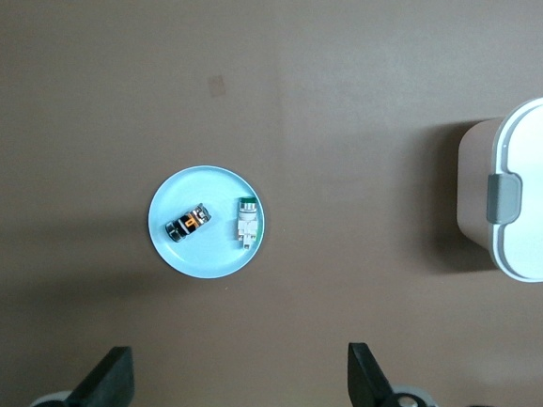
How far does the surface at 161,53 lie from the point of view of this shot, in cm? Use a full sentence.
Answer: Along the camera's viewing axis, the surface at 161,53 is 55.3 cm out.
How far does the blue plate seen at 247,224 lie from the point of view of this shot, in cm? Use a full sentence.
Answer: Along the camera's viewing axis, the blue plate seen at 247,224 is 56.7 cm out.
How far does the switch seen at 190,224 lie from the point of view of this shot, in cm? Use a full sentence.
Answer: Along the camera's viewing axis, the switch seen at 190,224 is 56.1 cm out.
How far does the surface at 528,39 lie from the point of view of this shot, in cm? Use a full sentence.
Answer: Along the camera's viewing axis, the surface at 528,39 is 57.8 cm out.
